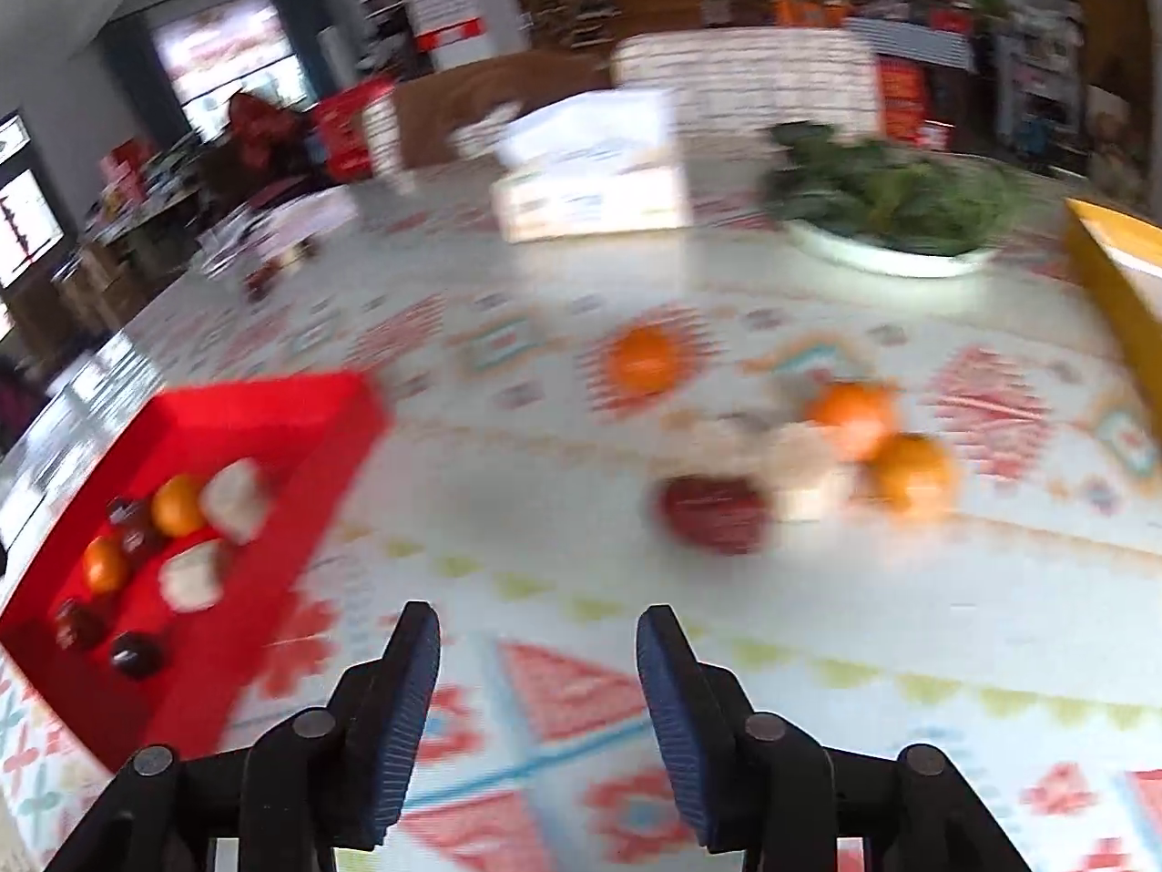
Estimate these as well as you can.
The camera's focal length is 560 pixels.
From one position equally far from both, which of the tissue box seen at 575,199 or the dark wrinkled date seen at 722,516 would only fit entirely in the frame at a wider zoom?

the tissue box

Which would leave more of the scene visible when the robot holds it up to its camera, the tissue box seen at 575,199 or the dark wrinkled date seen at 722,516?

the dark wrinkled date

